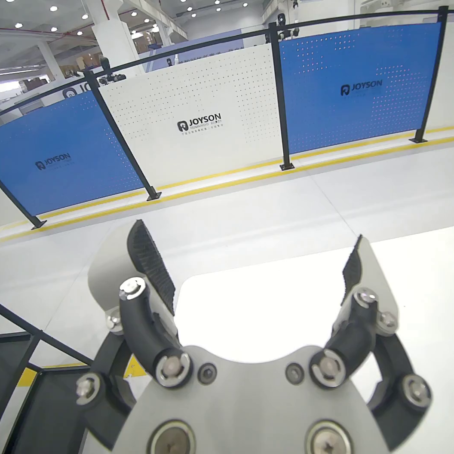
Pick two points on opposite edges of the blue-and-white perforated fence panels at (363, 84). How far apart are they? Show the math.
Actual size ≈ 91.9 cm
Edge pixels: (356, 29), (371, 137)
Apparent size = √((371 − 356)² + (137 − 29)²) = 109 px
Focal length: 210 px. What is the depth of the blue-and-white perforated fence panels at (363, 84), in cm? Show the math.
Depth = focal length × actual size ÷ apparent size = 210 × 91.9 ÷ 109 = 177.1 cm
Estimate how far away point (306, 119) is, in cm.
188.4
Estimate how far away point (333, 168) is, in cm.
191.5
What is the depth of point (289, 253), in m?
1.292
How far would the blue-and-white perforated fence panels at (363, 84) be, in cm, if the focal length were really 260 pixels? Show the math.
Depth = focal length × actual size ÷ apparent size = 260 × 91.9 ÷ 109 = 219.2 cm
